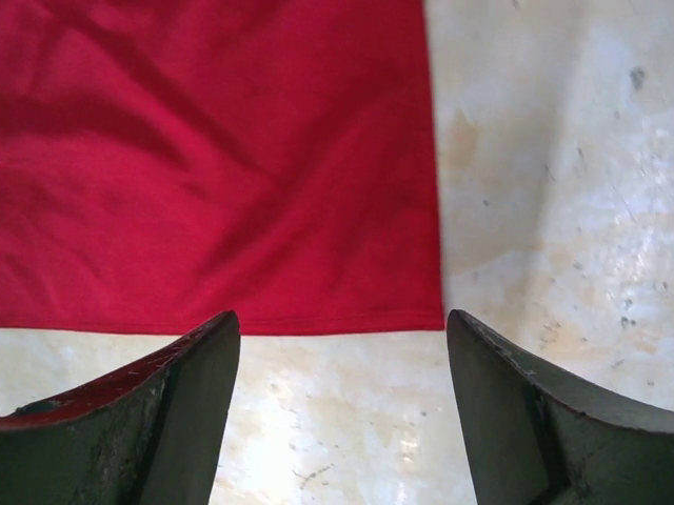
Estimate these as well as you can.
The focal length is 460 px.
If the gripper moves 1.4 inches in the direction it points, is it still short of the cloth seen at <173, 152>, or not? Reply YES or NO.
YES
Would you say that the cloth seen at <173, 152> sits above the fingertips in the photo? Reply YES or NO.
YES
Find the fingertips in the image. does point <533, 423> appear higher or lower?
lower
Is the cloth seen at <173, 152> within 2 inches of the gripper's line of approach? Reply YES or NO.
NO
